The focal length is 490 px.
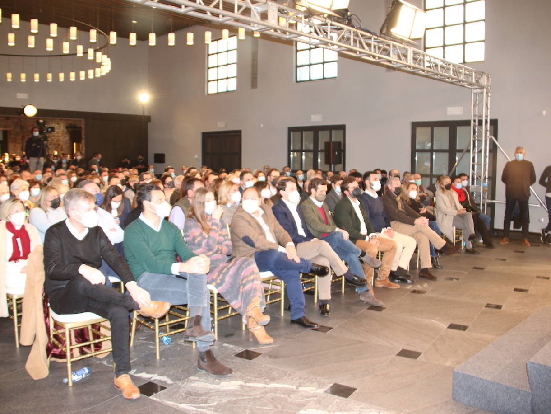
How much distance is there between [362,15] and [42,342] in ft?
34.4

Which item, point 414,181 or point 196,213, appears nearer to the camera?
point 196,213

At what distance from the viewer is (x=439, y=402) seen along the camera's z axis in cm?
302

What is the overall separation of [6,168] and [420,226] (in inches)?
409

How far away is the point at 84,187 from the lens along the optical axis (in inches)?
182

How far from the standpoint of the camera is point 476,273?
21.2 ft

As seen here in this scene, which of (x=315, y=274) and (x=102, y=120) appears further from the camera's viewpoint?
(x=102, y=120)

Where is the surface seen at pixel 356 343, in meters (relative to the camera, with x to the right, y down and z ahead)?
(0.65, 1.09, 3.93)

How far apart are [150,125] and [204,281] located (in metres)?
14.9

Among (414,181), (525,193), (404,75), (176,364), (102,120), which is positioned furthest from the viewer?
(102,120)

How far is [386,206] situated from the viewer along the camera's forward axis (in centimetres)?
640

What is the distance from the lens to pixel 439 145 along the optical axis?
1063 centimetres

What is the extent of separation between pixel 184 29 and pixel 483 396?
15410 mm

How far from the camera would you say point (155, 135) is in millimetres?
17206

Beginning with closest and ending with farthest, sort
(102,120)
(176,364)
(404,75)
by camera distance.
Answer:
(176,364), (404,75), (102,120)

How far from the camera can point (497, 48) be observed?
381 inches

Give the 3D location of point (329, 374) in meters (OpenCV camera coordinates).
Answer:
(0.37, 1.15, 3.36)

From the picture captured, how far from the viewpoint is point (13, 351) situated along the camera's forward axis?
12.0 ft

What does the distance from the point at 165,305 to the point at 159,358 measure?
1.49ft

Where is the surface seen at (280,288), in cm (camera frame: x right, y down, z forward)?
(5, 78, 473)

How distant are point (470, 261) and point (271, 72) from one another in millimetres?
8202

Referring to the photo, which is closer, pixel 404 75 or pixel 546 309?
pixel 546 309

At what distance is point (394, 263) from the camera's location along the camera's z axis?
6017mm
